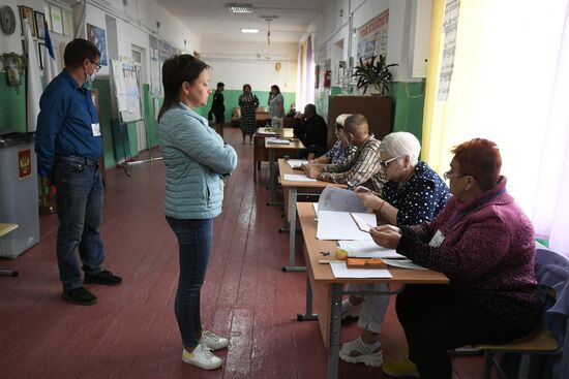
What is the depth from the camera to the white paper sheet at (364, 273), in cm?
152.1
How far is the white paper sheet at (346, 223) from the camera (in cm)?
202.9
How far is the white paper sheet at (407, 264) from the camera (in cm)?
160.8
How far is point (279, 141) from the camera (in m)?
5.668
